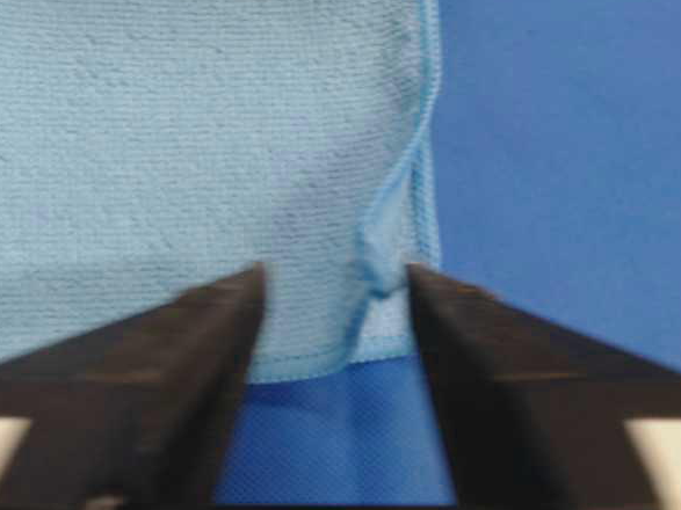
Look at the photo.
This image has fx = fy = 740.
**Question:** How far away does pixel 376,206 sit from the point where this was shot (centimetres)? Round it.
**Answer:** approx. 20 centimetres

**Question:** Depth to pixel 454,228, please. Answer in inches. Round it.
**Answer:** approx. 8 inches

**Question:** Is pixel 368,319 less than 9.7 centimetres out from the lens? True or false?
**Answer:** false

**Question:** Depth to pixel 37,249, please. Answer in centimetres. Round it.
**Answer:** approx. 18 centimetres

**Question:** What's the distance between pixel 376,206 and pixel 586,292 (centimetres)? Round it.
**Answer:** approx. 6 centimetres

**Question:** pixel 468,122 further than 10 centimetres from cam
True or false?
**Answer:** true

